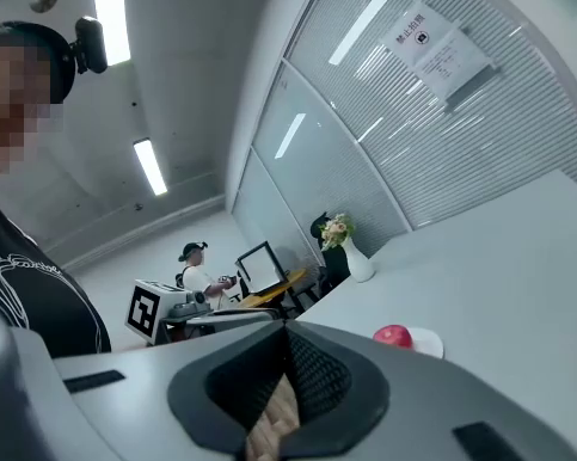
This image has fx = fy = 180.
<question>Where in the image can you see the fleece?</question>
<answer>no fleece visible</answer>
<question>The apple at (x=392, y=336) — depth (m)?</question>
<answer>0.27</answer>
